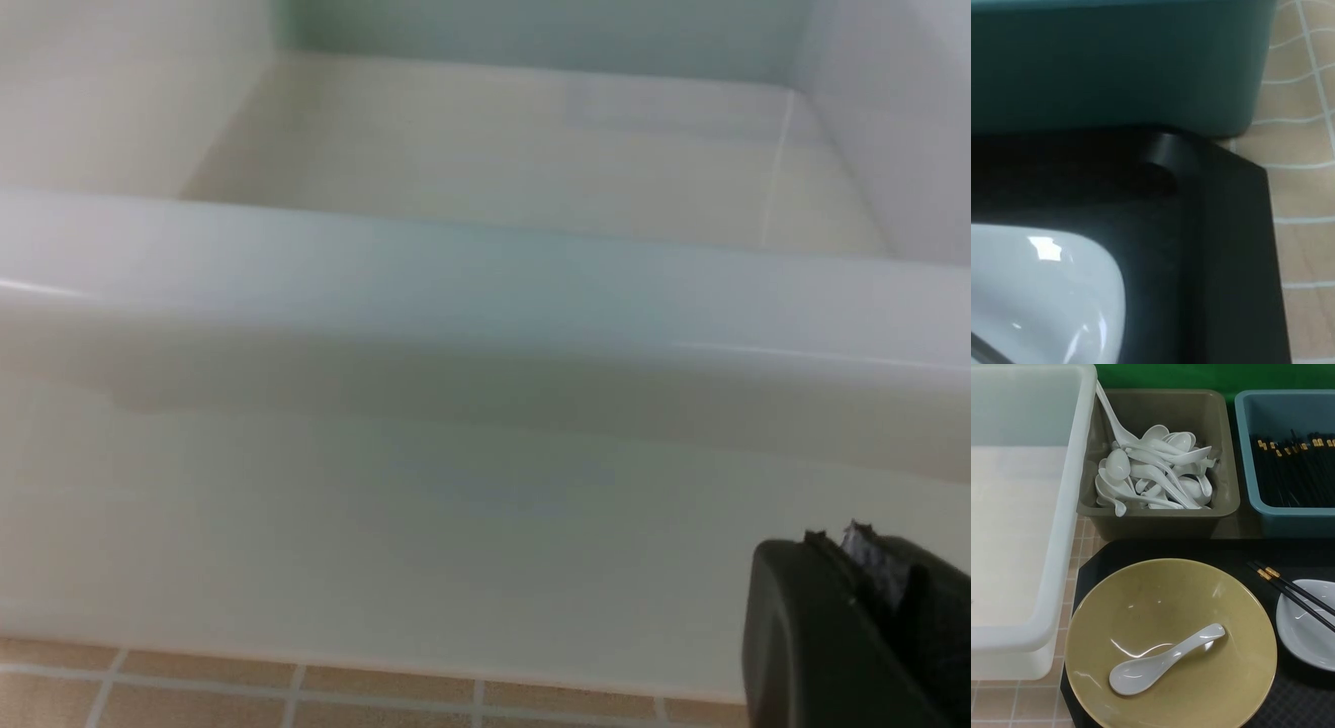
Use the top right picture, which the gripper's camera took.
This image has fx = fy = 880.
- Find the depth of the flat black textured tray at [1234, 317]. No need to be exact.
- 28 centimeters.
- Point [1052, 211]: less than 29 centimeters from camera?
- Nope.
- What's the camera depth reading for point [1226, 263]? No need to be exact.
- 30 centimeters.
